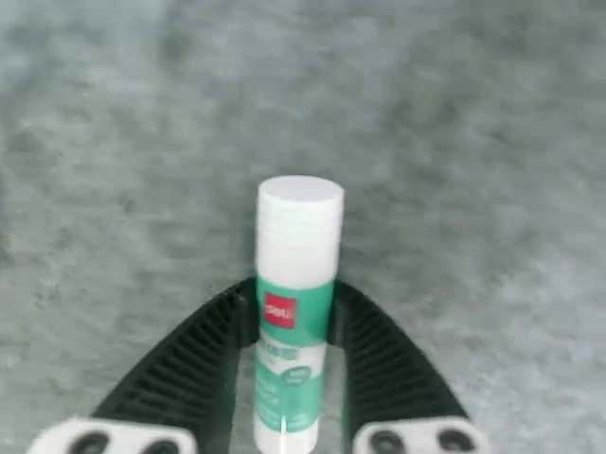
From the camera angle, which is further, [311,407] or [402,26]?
[311,407]

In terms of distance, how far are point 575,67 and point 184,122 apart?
9.5 centimetres

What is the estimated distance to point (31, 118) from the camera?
0.11 meters

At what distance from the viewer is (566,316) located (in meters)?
0.13

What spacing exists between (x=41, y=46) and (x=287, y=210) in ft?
0.23

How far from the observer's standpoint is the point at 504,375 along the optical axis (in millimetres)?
137

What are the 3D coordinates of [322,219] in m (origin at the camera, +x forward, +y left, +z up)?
(0.100, -0.003, 0.002)

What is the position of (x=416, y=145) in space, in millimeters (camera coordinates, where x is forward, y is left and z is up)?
(108, -26, 21)

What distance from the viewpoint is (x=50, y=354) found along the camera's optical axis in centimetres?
13.5

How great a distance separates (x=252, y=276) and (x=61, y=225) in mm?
54

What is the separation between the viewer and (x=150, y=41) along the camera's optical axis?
0.10m

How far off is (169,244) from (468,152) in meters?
0.08

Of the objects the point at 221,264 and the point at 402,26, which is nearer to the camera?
the point at 402,26

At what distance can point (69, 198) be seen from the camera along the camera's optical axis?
115 mm

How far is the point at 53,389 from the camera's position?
0.14 m

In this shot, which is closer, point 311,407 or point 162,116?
point 162,116

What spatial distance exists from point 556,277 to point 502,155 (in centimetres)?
4.2

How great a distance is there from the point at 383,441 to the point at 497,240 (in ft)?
0.22

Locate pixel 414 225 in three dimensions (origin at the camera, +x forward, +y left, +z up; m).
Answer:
(0.117, -0.028, 0.001)

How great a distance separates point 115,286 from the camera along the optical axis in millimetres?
125

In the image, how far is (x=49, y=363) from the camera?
0.14 metres
